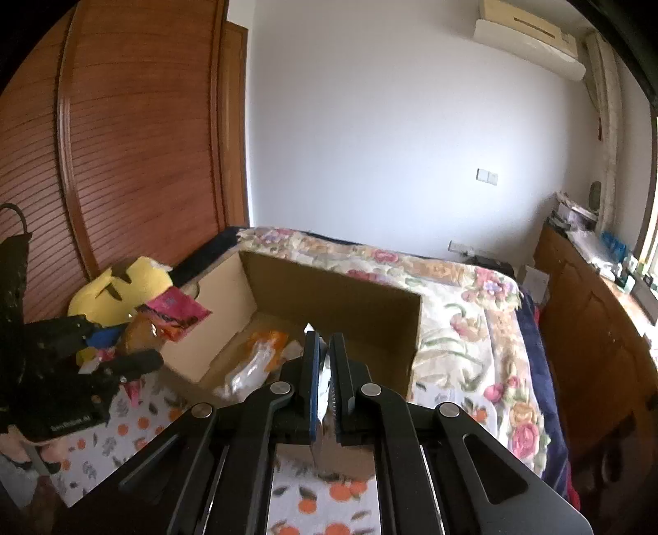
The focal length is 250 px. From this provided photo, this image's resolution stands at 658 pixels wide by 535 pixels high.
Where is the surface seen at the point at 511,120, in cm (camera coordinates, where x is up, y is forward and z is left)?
(106.6, 115.8, -132.8)

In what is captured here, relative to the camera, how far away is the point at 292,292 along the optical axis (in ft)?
1.369

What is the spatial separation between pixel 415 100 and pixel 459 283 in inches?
50.75

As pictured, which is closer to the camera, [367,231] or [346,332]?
[346,332]

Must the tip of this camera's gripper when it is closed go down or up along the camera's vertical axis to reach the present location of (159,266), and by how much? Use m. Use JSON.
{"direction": "up", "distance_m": 0.055}

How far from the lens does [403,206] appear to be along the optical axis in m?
1.819

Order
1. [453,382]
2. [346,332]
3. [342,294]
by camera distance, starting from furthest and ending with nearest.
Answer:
[453,382], [346,332], [342,294]

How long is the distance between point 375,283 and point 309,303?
0.118 meters

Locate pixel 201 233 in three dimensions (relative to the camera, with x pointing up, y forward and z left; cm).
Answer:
(17.8, 106.3, 55.8)

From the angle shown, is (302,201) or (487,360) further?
(302,201)

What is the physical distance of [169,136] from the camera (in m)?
0.730

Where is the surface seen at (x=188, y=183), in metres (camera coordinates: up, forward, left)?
(0.371, 0.909, 0.564)

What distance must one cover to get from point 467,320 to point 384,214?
1.245m

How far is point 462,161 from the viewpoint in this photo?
147.7 cm

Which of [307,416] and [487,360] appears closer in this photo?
[307,416]

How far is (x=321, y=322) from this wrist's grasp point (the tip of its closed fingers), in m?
0.298

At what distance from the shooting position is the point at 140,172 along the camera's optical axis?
670 millimetres

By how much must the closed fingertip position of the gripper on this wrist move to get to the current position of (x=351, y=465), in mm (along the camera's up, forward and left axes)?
(-153, 66, -27)

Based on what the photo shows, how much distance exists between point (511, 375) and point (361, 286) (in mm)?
664

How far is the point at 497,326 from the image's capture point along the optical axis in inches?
31.16

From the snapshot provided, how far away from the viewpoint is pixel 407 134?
1.530 m

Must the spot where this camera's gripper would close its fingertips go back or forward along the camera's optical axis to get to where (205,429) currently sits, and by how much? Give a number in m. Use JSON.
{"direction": "back", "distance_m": 0.072}

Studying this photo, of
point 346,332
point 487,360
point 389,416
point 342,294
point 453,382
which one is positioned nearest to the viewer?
point 389,416

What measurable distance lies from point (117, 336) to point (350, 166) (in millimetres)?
1898

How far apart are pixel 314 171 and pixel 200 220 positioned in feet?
3.817

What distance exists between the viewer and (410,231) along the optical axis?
6.225 ft

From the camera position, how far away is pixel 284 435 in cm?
6.5
